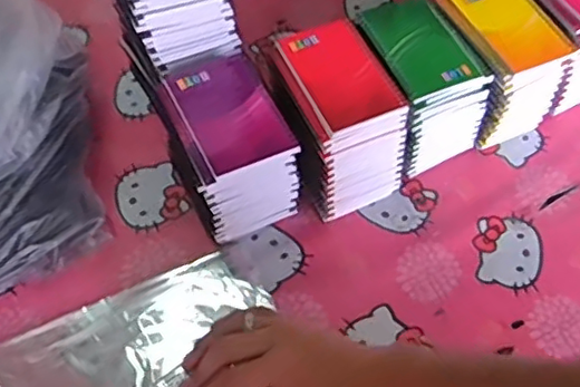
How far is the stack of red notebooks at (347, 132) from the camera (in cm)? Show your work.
Edge pixels: (321, 24), (375, 202)
True size ~ 19.6 cm
Apparent size = sqrt((375 - 321)**2 + (202 - 24)**2) = 186 px
Focal length ~ 660 px
Distance from the camera = focal length * true size / apparent size = 660 * 19.6 / 186 = 69.5 cm
